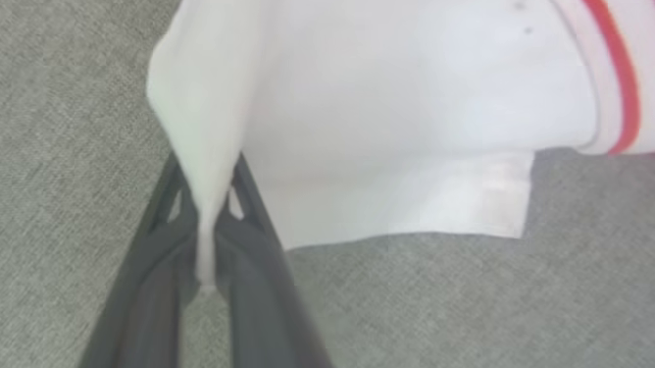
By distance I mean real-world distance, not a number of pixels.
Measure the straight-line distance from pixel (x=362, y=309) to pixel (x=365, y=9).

approximately 0.09 m

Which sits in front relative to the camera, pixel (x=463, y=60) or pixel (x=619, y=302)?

pixel (x=463, y=60)

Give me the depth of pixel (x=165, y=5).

approximately 0.14 m

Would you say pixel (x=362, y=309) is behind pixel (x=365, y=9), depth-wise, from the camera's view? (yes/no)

yes

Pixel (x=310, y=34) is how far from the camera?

approximately 0.13 m

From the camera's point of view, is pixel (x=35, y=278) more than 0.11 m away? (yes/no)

yes

